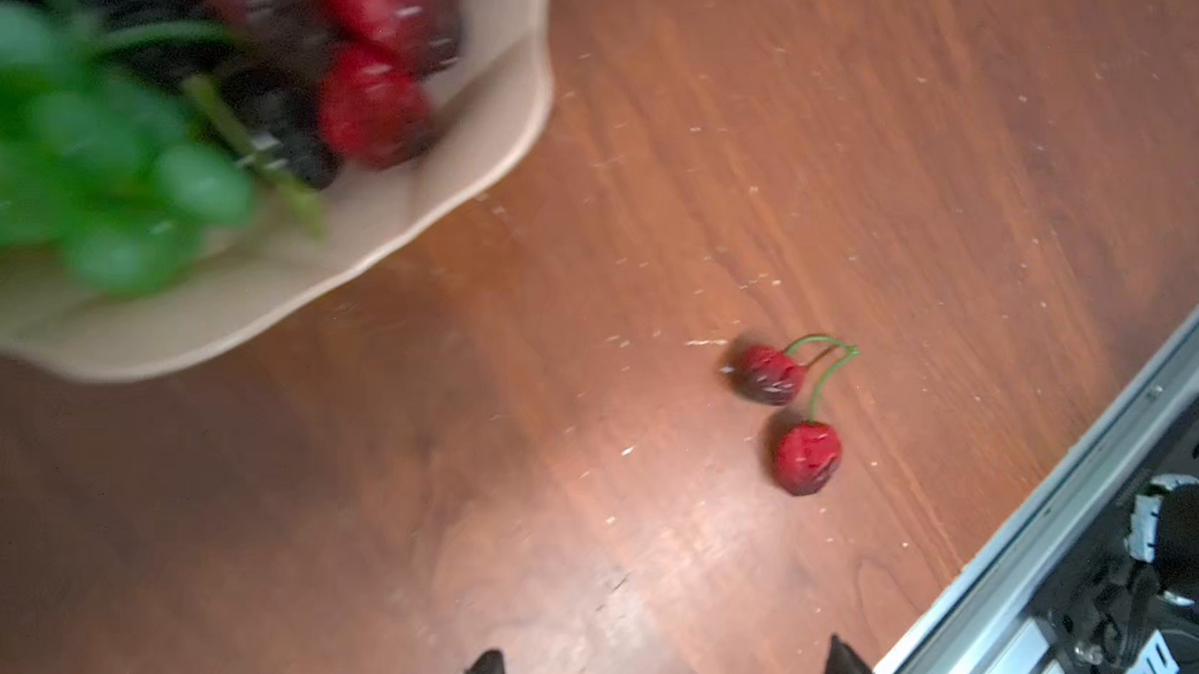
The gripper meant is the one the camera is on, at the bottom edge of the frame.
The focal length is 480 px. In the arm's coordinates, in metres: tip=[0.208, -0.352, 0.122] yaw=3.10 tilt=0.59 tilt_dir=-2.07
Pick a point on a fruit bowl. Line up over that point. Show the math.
Fruit bowl: pixel (96, 339)
Spot straight below the gripper: (589, 540)
Offset right in the picture: about -0.123 m
Offset up in the picture: about 0.065 m
Picture right, in the arm's axes = (cos(yaw), sin(yaw)) = (cos(3.10), sin(3.10)) = (-0.999, 0.042)
Picture up, in the arm's axes = (-sin(yaw), cos(yaw)) = (-0.042, -0.999)
Move = offset right * picture right + offset up * picture up = -0.123 * (-0.999, 0.042) + 0.065 * (-0.042, -0.999) = (0.120, -0.070) m
Target = tip + move = (0.208, -0.352) + (0.120, -0.070) = (0.328, -0.422) m
Length of the move = sqrt(0.120^2 + (-0.070)^2) = 0.139 m
Lined up before moving (within 0.02 m)? 0.139 >= 0.02, so no
